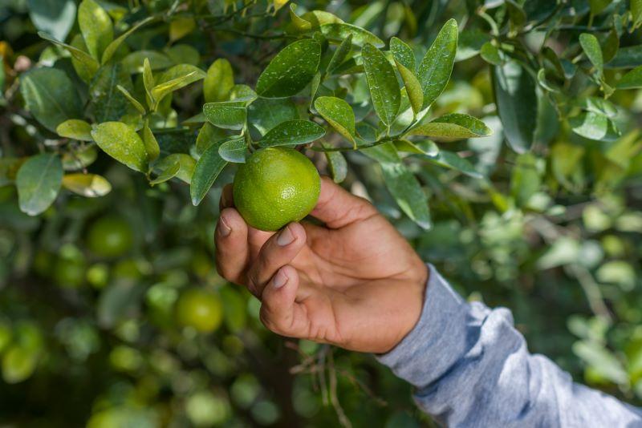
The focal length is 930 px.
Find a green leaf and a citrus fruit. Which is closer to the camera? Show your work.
Green leaf: pixel (516, 104), depth ≈ 70.1 cm
Citrus fruit: pixel (275, 187), depth ≈ 59.6 cm
Comparison: 59.6 < 70.1
Closer: citrus fruit
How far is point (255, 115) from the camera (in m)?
0.615
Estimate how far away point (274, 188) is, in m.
0.596
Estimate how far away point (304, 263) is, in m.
0.728
